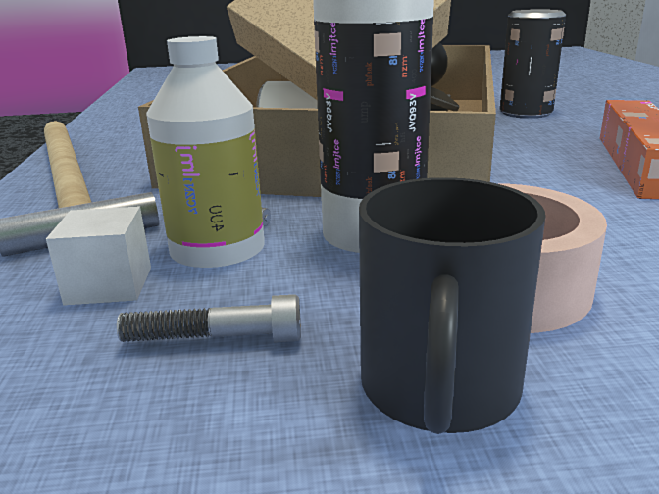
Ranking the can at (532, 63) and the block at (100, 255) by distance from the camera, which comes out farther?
the can
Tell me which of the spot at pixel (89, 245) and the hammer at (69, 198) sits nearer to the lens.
the spot at pixel (89, 245)
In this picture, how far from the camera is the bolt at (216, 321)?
~0.310 meters
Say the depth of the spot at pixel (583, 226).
~0.326 meters
